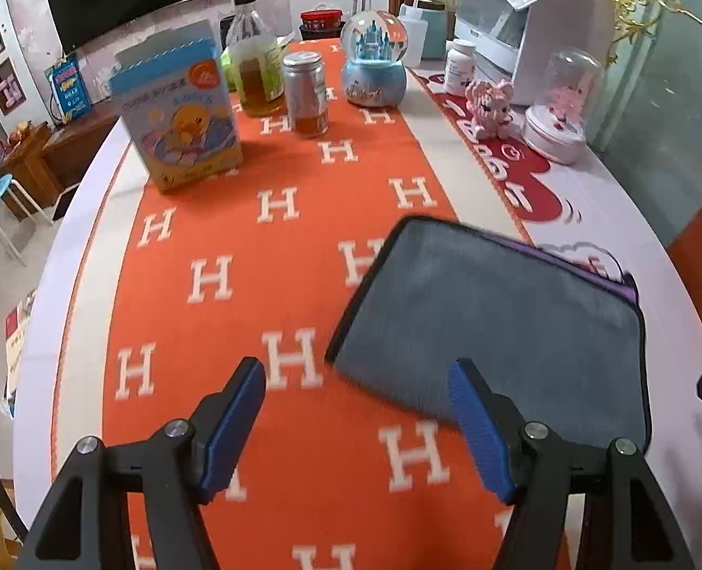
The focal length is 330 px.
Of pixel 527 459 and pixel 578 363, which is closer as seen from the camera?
pixel 527 459

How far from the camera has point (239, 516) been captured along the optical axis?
18.9 cm

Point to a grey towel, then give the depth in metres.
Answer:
(499, 323), 0.257 metres

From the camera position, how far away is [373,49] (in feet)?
1.291

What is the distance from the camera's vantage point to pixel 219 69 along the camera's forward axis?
27.4cm

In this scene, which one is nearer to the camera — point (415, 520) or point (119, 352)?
point (415, 520)

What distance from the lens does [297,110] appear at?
376 mm

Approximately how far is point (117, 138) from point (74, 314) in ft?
1.265

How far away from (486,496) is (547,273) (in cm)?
21.1

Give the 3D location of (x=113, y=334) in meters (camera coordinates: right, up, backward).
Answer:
(-0.235, -0.050, -0.265)

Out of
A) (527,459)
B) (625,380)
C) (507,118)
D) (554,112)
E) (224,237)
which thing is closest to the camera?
(527,459)

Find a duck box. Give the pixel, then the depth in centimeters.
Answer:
[179,114], 29.4 centimeters

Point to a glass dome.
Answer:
(561, 107)

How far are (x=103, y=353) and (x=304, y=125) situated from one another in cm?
36.0

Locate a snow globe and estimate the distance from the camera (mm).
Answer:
(373, 62), 398 mm

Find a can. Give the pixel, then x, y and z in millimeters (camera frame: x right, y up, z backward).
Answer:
(307, 94), at (-54, 234, -357)

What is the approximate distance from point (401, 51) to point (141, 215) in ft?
1.383

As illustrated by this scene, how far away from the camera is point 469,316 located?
261mm

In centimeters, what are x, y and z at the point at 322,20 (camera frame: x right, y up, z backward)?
(-14.4, 128.3, -123.1)

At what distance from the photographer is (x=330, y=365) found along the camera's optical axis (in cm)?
25.4

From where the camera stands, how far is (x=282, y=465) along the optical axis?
21.3 cm

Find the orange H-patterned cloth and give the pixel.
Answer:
[226, 291]

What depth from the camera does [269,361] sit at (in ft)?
0.840
